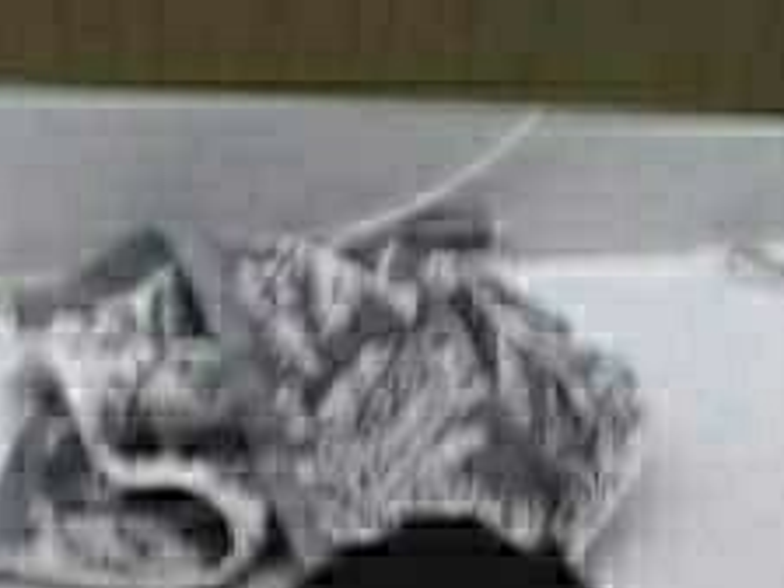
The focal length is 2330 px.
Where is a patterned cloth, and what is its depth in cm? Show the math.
Location: (229, 407)
Opposite edges: (9, 419), (635, 388)
Apparent size = √((635 − 9)² + (419 − 388)²) = 627 px
Physical size ≈ 20.9 cm
Distance = focal length × physical size / apparent size = 2330 × 20.9 / 627 = 77.7 cm
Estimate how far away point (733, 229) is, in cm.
90.4
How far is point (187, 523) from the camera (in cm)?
75.2
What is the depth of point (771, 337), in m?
0.872
